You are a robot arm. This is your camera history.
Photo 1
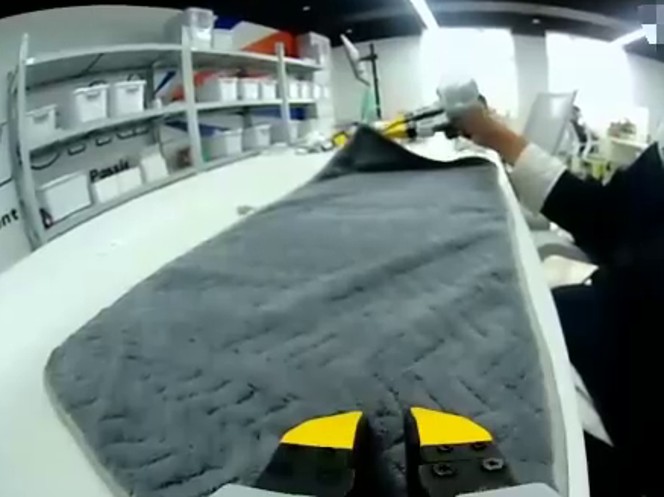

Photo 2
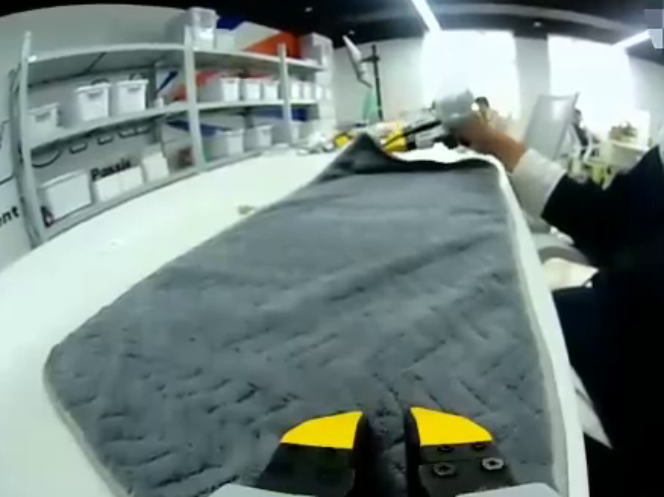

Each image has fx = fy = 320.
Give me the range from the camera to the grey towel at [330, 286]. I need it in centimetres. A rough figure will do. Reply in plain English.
Approximately 22 cm.

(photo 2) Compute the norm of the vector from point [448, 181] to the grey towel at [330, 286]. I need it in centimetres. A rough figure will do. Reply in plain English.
Around 34 cm.

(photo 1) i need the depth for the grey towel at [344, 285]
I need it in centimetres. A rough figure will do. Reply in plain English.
Looks like 22 cm.

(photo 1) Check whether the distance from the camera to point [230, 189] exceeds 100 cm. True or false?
False.

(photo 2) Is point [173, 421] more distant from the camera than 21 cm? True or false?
False.

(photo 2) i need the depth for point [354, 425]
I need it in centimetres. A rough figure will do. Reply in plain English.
Roughly 9 cm from the viewpoint.

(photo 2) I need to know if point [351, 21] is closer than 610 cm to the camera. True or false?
True.

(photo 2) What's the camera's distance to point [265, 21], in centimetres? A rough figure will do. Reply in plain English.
About 380 cm.

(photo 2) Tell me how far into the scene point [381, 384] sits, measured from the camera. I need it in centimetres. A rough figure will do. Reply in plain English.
Estimated at 13 cm.

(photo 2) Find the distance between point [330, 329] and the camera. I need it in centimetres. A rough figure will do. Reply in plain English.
That's 18 cm.

